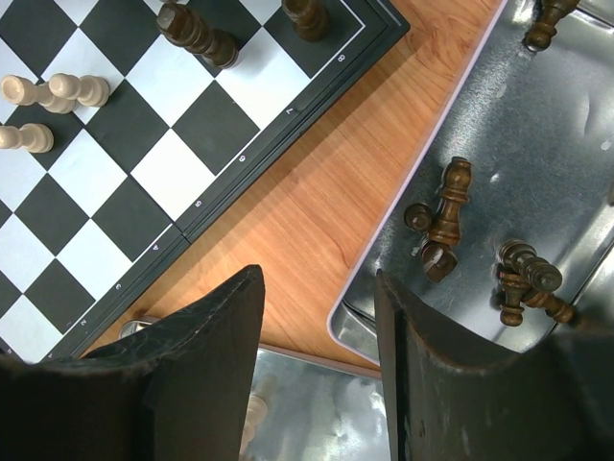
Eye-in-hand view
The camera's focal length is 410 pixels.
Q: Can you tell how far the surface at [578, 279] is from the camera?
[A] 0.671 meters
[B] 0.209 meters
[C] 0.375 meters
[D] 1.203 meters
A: B
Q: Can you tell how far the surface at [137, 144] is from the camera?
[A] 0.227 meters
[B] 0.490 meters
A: A
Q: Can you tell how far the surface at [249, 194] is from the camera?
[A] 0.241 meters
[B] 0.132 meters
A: A
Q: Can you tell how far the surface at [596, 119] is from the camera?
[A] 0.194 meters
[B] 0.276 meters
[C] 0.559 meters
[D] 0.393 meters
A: A
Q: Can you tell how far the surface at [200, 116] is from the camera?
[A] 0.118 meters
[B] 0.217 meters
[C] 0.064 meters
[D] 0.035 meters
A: B
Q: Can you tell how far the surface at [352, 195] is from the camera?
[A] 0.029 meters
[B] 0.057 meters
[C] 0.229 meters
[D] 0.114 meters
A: C
